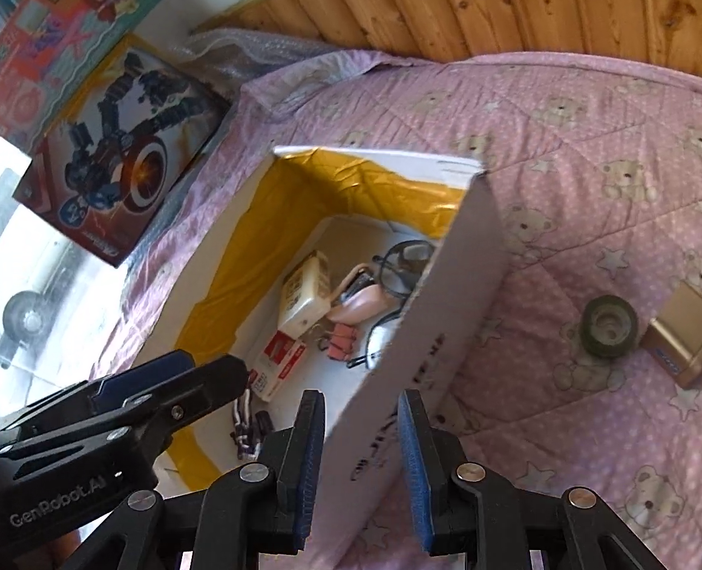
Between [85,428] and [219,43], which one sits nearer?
[85,428]

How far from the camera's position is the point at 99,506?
0.072 m

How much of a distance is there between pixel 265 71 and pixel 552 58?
20.66 inches

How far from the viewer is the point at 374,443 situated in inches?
7.90

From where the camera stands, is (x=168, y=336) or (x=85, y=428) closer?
(x=85, y=428)

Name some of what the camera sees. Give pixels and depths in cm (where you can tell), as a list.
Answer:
- dark tape roll (610,325): 23.0 cm
- small brown box (685,334)

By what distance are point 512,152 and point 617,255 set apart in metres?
0.166

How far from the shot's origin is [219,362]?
14.4 cm

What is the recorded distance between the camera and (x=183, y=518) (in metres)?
0.063

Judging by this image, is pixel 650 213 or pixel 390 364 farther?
pixel 650 213

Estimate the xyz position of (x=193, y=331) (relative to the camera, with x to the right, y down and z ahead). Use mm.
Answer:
(-156, 45, 344)

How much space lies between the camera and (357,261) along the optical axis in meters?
0.383

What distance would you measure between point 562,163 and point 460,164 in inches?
7.18

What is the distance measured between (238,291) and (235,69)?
21.99 inches

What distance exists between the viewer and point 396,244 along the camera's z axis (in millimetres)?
348

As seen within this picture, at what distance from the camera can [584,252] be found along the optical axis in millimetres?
272

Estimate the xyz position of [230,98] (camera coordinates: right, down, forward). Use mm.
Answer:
(-268, -419, 732)

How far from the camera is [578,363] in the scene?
234 millimetres
